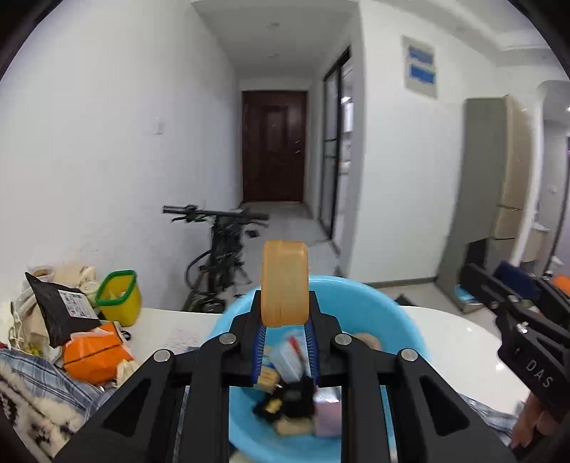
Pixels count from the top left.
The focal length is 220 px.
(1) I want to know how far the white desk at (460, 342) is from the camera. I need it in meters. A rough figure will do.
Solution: The depth of the white desk at (460, 342) is 0.36 m.
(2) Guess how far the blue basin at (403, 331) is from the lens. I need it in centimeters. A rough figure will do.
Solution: The camera sees the blue basin at (403, 331) at a depth of 28 cm.
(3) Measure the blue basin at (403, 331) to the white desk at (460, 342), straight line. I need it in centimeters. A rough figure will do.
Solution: Measured in 3D, the distance from the blue basin at (403, 331) to the white desk at (460, 342) is 29 cm.
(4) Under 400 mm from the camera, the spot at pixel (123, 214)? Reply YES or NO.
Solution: NO
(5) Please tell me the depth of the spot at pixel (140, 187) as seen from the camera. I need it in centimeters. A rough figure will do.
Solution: Seen from the camera, the spot at pixel (140, 187) lies at a depth of 90 cm.
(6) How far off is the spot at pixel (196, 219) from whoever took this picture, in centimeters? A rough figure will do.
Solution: The spot at pixel (196, 219) sits 86 cm from the camera.
